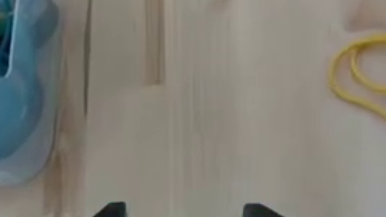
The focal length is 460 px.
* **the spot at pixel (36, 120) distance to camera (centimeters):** 24.0
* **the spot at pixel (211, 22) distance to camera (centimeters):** 24.6
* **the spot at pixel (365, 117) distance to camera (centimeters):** 21.1
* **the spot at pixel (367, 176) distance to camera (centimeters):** 20.1
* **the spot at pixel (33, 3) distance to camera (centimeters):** 24.0
